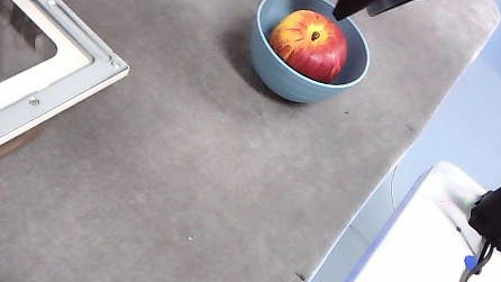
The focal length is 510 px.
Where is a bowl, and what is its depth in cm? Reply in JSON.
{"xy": [274, 65], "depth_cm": 46.0}
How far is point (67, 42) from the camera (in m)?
0.40
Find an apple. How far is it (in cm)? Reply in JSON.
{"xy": [308, 44], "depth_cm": 46.8}
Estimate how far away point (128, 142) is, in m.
0.43
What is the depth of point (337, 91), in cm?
47.0
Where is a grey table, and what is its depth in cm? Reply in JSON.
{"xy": [148, 191], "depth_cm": 41.2}
